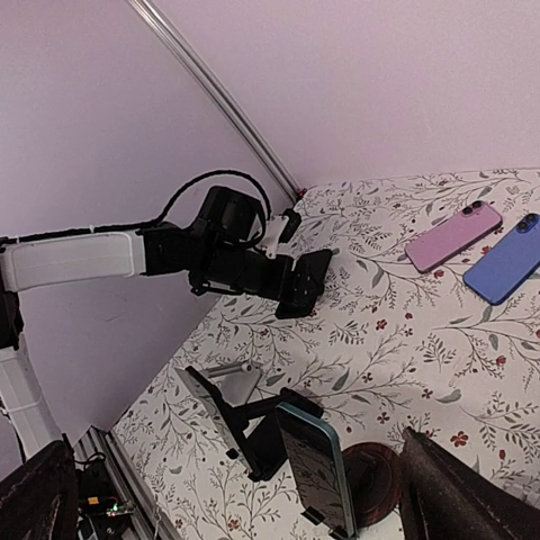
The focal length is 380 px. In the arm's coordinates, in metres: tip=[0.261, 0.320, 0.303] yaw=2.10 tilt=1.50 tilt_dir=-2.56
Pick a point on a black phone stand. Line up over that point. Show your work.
Black phone stand: pixel (267, 438)
Spot straight below the gripper: below the image
Gap right in the image: about -0.163 m
Gap up in the image: about 0.229 m
Image right, in the arm's axes = (cos(yaw), sin(yaw)) = (cos(2.10), sin(2.10)) = (-0.505, 0.863)
Image up, in the arm's axes = (-sin(yaw), cos(yaw)) = (-0.863, -0.505)
Move = gap right * image right + gap up * image up = -0.163 * (-0.505, 0.863) + 0.229 * (-0.863, -0.505) = (-0.115, -0.256) m
Goal = tip + move = (0.261, 0.320) + (-0.115, -0.256) = (0.146, 0.064) m
Length of the move = sqrt((-0.115)^2 + (-0.256)^2) = 0.281 m
Lined up before moving (within 0.02 m)? 0.281 >= 0.02, so no
